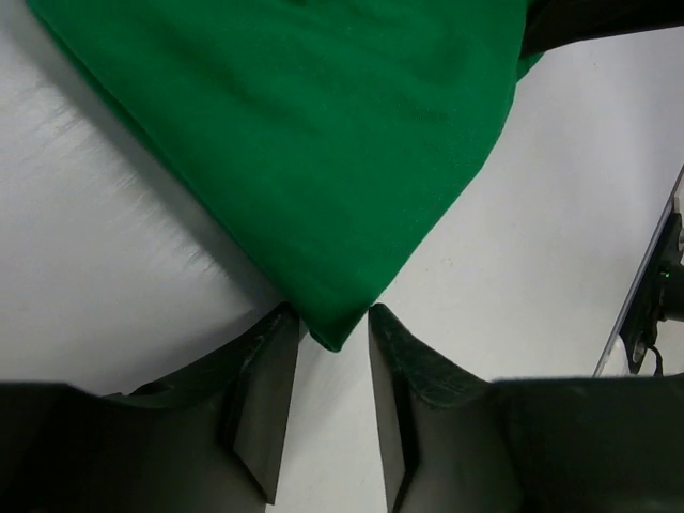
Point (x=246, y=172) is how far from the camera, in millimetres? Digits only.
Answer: 121
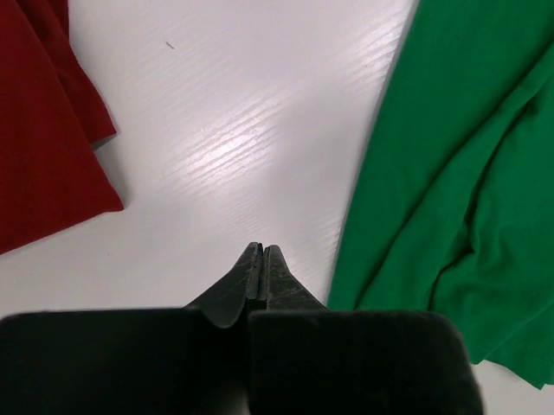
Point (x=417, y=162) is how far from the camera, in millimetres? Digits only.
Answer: 231
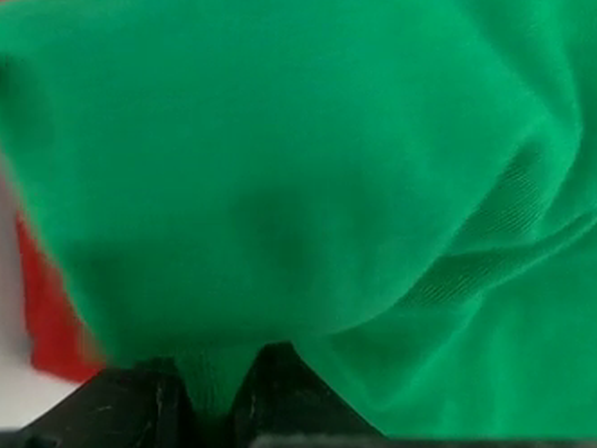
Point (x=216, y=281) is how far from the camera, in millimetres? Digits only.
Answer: 109
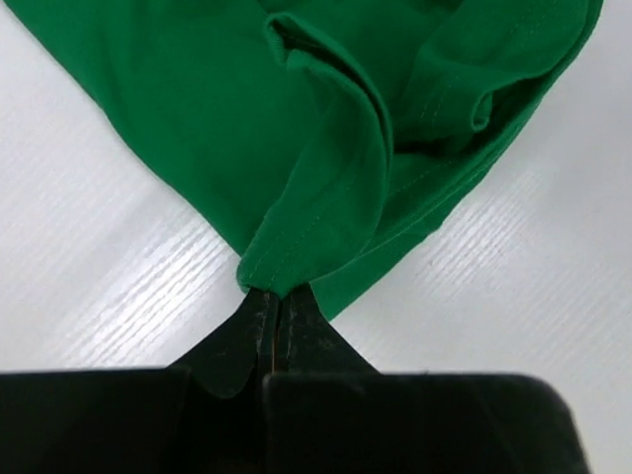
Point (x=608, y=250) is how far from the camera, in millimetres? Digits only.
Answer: 292
